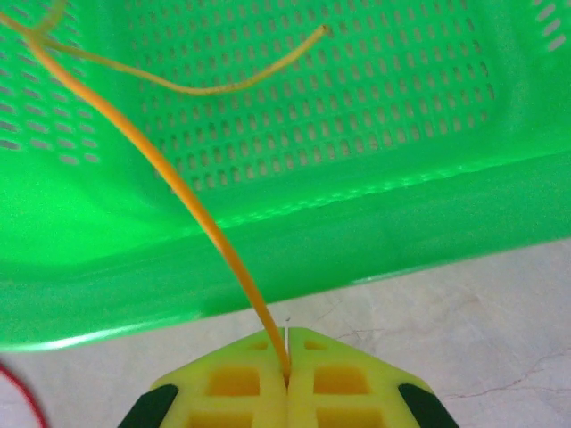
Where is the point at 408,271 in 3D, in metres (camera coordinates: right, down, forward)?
(0.024, 0.011, 0.067)

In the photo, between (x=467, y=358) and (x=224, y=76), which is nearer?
(x=467, y=358)

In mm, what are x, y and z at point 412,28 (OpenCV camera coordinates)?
(64, -91, 170)

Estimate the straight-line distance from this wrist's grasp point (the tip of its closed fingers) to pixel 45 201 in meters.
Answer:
0.096

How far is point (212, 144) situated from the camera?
17.1cm

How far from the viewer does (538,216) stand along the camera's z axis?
0.067 metres

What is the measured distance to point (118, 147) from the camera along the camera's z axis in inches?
6.66

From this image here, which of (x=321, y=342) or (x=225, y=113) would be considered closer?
(x=321, y=342)

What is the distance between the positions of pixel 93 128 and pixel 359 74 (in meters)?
0.128

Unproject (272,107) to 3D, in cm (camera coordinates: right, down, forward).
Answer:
(-0.4, -5.3, 17.1)

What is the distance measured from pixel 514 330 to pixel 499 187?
113 millimetres

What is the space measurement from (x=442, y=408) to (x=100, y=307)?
67 mm

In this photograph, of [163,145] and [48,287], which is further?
[163,145]

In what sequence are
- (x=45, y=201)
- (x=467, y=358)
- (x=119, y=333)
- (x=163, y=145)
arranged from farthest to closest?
(x=163, y=145) → (x=467, y=358) → (x=45, y=201) → (x=119, y=333)

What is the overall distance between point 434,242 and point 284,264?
3.0cm

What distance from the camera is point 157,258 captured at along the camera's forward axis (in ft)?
0.252

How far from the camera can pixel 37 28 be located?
0.462 ft

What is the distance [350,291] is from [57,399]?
14.8cm

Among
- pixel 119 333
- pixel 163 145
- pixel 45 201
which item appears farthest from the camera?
pixel 163 145

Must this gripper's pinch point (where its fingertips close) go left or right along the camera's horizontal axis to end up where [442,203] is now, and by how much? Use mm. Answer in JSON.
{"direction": "right", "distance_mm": 32}

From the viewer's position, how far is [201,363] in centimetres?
7.2

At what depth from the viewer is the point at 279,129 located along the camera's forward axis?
6.68 inches

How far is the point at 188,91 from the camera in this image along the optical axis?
173 mm

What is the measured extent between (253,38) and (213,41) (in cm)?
2.1

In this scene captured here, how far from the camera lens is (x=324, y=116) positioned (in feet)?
0.553

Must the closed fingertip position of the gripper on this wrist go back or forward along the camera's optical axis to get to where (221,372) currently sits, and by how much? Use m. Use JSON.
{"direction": "back", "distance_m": 0.021}

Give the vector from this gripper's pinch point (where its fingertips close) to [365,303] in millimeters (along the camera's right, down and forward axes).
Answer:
(37, 5, 67)
